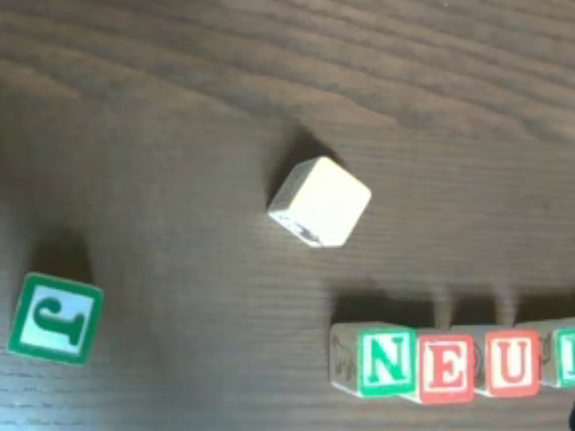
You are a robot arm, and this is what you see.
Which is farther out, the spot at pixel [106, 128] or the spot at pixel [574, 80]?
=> The spot at pixel [574, 80]
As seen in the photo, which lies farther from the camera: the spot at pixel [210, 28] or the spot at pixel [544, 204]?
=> The spot at pixel [544, 204]
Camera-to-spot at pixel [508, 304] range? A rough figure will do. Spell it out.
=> Three hundred fifty-eight millimetres
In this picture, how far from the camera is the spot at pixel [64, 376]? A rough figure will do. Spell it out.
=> Two hundred seventy-four millimetres
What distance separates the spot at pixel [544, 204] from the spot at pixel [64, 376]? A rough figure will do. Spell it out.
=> Two hundred sixty-seven millimetres
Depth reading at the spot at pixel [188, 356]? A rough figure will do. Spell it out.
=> Two hundred ninety-four millimetres
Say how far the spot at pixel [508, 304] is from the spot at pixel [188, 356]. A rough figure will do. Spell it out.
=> One hundred seventy-six millimetres
